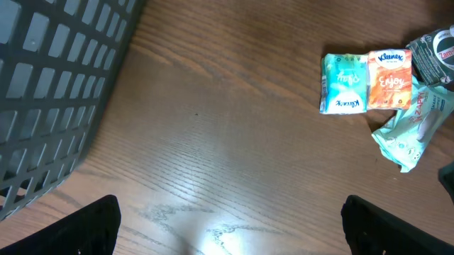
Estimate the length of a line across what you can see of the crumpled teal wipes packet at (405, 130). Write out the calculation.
Actual size ≈ 10.7 cm
Edges: (387, 158), (436, 86)
Apparent size = sqrt((436 - 387)^2 + (158 - 86)^2) = 87 px
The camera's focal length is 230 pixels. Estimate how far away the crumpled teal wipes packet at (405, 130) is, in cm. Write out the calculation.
Distance = focal length * actual size / apparent size = 230 * 10.7 / 87 = 28.3 cm
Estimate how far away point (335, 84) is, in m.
0.284
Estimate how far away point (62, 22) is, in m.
0.174
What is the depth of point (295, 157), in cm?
32.6
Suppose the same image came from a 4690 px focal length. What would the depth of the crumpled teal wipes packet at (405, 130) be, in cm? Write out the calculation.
Distance = focal length * actual size / apparent size = 4690 * 10.7 / 87 = 576.8 cm
